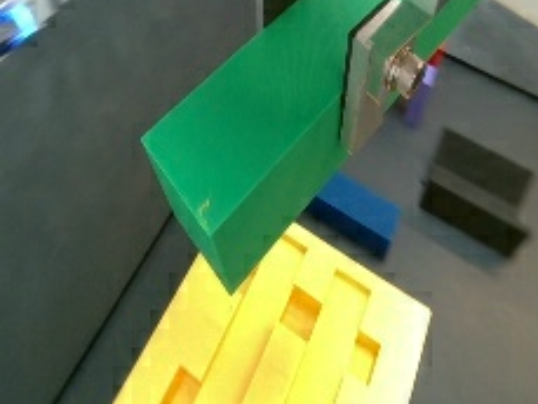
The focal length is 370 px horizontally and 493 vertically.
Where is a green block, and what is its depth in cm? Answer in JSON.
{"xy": [250, 149], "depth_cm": 12.8}
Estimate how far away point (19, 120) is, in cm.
35.5
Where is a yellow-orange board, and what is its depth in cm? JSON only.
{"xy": [315, 355], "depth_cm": 35.1}
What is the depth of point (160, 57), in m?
0.460
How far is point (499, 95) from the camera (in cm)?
57.4
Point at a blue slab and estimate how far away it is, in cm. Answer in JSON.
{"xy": [367, 219], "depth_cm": 42.8}
